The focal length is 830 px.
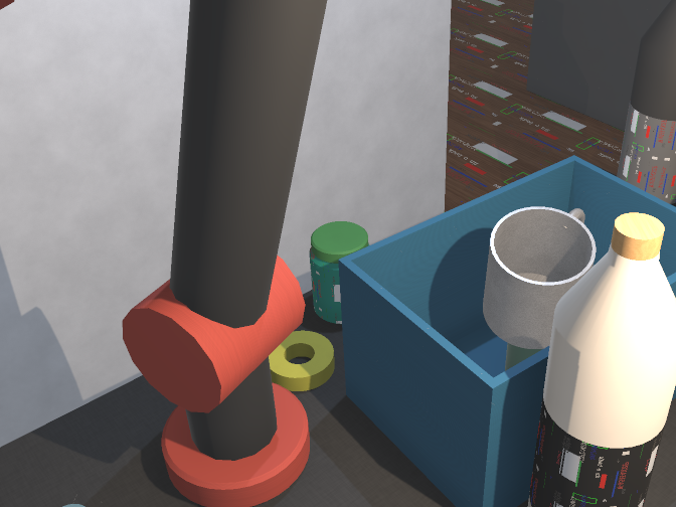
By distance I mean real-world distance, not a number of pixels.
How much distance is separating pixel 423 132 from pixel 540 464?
0.849 m

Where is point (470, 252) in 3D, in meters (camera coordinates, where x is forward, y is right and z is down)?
(0.832, 0.133, -0.001)

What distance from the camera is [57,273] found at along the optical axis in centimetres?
108.9

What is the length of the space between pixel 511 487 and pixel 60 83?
673 mm

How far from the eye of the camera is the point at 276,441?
0.750 meters

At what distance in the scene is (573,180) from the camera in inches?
34.32

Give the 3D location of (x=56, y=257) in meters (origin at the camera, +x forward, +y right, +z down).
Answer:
(1.077, -0.360, 0.004)

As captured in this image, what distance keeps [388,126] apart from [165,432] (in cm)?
72.6

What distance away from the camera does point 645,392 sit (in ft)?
1.774

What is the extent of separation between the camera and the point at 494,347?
2.888 ft

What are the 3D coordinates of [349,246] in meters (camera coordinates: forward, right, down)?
(0.874, 0.012, -0.007)

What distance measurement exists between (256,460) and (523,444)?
232mm

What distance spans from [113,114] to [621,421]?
72.8 centimetres

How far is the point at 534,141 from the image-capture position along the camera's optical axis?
8.742ft

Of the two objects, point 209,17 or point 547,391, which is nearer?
point 209,17

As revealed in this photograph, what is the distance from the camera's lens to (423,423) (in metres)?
0.718

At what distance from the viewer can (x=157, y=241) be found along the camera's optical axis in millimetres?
1164

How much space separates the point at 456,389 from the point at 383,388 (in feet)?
0.404

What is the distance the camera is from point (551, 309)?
2.300ft
